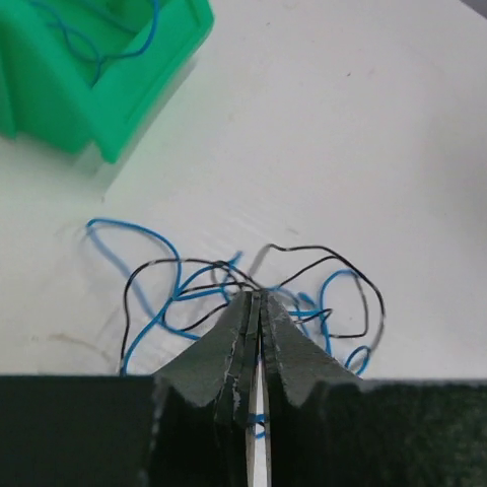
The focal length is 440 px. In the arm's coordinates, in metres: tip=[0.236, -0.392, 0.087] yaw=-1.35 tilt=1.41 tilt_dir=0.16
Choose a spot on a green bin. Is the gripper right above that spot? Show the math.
Green bin: at (10, 81)
Going straight down, the gripper lands at: (202, 353)
Gap right in the picture ≈ -0.100 m
Gap up in the picture ≈ 0.090 m
Picture right, in the arm's axes = (cos(yaw), sin(yaw)) = (cos(-1.35), sin(-1.35)) = (0.219, -0.976)
Picture up, in the arm's axes = (-sin(yaw), cos(yaw)) = (0.976, 0.219)
Move = gap right × picture right + gap up × picture up = -0.100 × (0.219, -0.976) + 0.090 × (0.976, 0.219) = (0.066, 0.117) m
Target = tip + move = (0.236, -0.392) + (0.066, 0.117) = (0.302, -0.275) m
Length of the move = √(0.066² + 0.117²) = 0.134 m
Lined up (within 0.02 m)? 0.134 ≥ 0.02, so no
